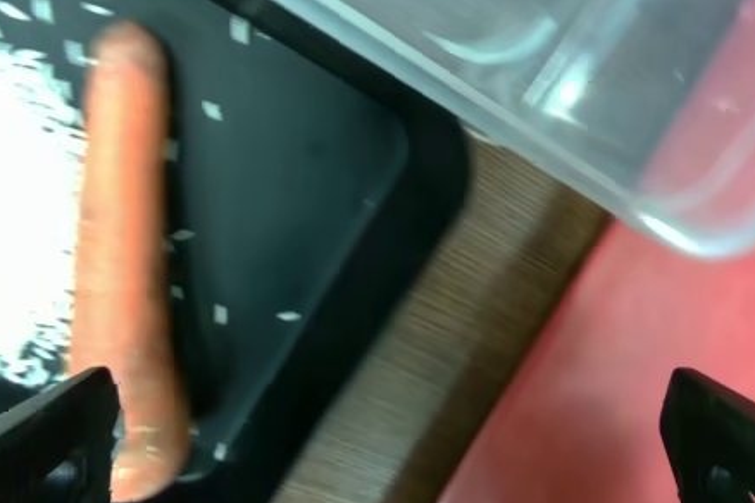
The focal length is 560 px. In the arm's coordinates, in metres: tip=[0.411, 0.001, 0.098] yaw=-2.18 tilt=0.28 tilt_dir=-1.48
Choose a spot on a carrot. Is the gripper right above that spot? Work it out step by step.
Carrot: at (121, 310)
Spot straight below the gripper: (329, 213)
Gap right in the picture ~ -0.064 m
Gap up in the picture ~ -0.019 m
Picture right, in the arm's axes = (cos(yaw), sin(yaw)) = (cos(-2.18), sin(-2.18)) = (-0.572, -0.820)
Picture up, in the arm's axes = (-sin(yaw), cos(yaw)) = (0.820, -0.572)
Move = gap right * picture right + gap up * picture up = -0.064 * (-0.572, -0.820) + (-0.019) * (0.820, -0.572) = (0.021, 0.063) m
Goal = tip + move = (0.411, 0.001) + (0.021, 0.063) = (0.432, 0.064) m
Length of the move = sqrt(0.021**2 + 0.063**2) = 0.066 m
Lined up (within 0.02 m)? 0.066 >= 0.02, so no
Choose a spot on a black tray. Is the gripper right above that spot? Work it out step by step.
Black tray: at (319, 181)
Spot straight below the gripper: (329, 213)
Gap right in the picture ~ -0.003 m
Gap up in the picture ~ 0.011 m
Picture right, in the arm's axes = (cos(yaw), sin(yaw)) = (cos(-2.18), sin(-2.18)) = (-0.572, -0.820)
Picture up, in the arm's axes = (-sin(yaw), cos(yaw)) = (0.820, -0.572)
Move = gap right * picture right + gap up * picture up = -0.003 * (-0.572, -0.820) + 0.011 * (0.820, -0.572) = (0.011, -0.004) m
Goal = tip + move = (0.411, 0.001) + (0.011, -0.004) = (0.422, -0.003) m
Length of the move = sqrt(0.011**2 + (-0.004)**2) = 0.012 m
Lined up (within 0.02 m)? 0.012 < 0.02, so yes
